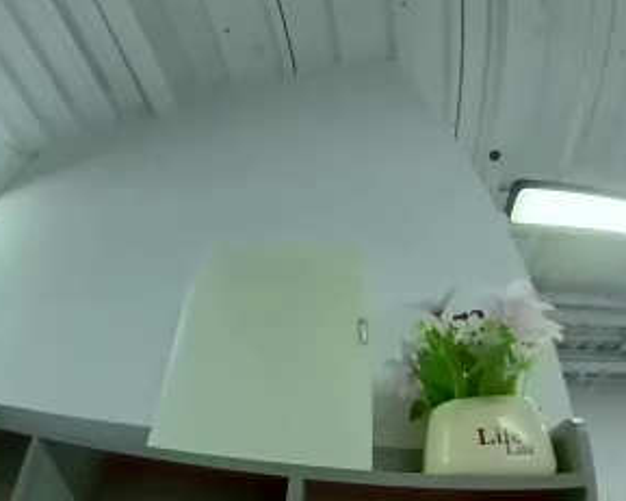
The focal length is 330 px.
Question: the spot at pixel (323,161) further from lens than the spot at pixel (492,252)
Answer: Yes

Question: So how far is the spot at pixel (492,252) from the spot at pixel (235,183), in centimeters? Roughly is fine.
Answer: My estimate is 59 centimetres.

Question: In terms of distance from the camera, by what margin does the spot at pixel (252,100) exceed the spot at pixel (33,248), in centimeters? Roughly is fine.
Answer: Around 50 centimetres, I think.

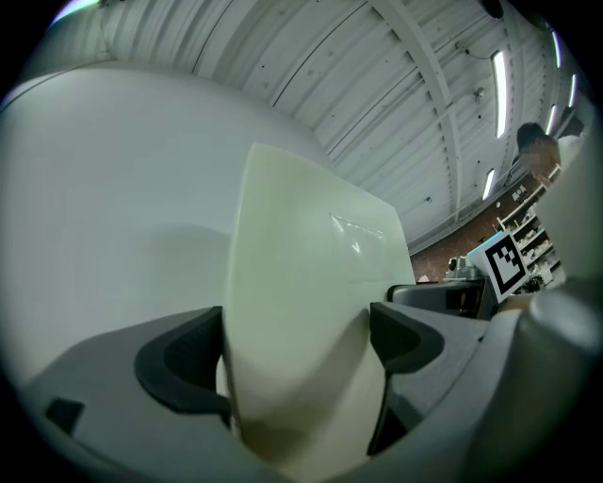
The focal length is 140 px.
Question: the spot at pixel (397,182) further from lens than the board at (301,274)
Answer: Yes

Question: So how far is the board at (301,274) from the spot at pixel (317,335), in centimeters? Roughly is fine.
Answer: My estimate is 4 centimetres.

Question: In terms of distance from the camera, by what margin does the spot at pixel (365,172) exceed the spot at pixel (317,335), in centimeters? Roughly is fine.
Answer: Around 167 centimetres, I think.

